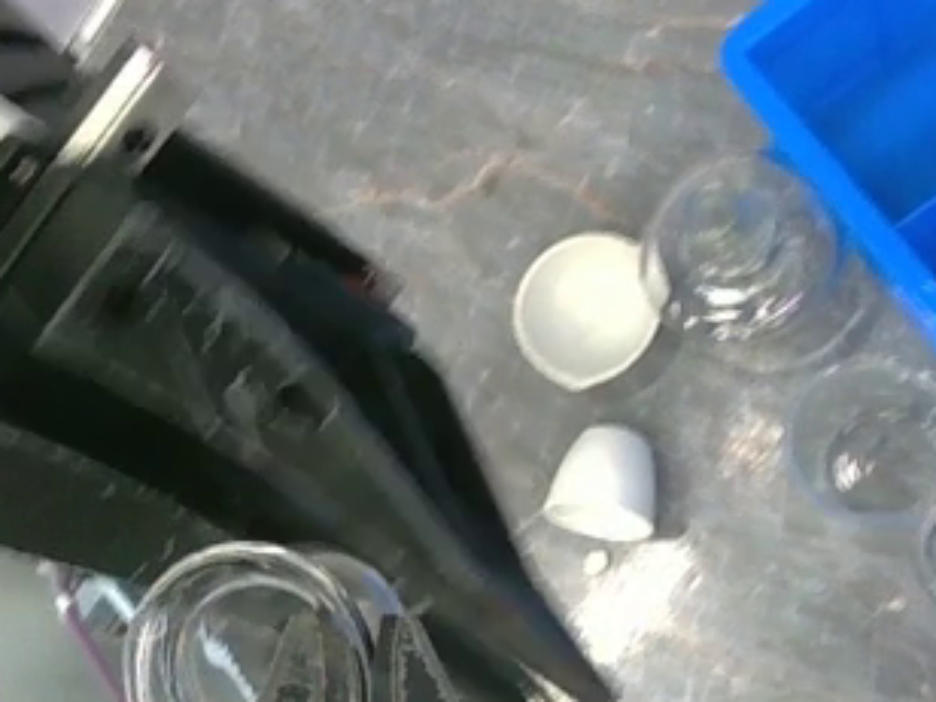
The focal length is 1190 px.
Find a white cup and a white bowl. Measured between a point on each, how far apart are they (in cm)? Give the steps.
White cup: at (606, 481), depth ≈ 47.5 cm
White bowl: at (585, 317), depth ≈ 51.3 cm
Difference across the image ≈ 7.0 cm
Depth difference = 51.3 - 47.5 = 3.8 cm
Distance = √(difference across the image² + depth difference²) = √(7.0² + 3.8²) = 8.0 cm
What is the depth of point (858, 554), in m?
0.463
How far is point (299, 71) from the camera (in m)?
0.629
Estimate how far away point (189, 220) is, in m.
0.191
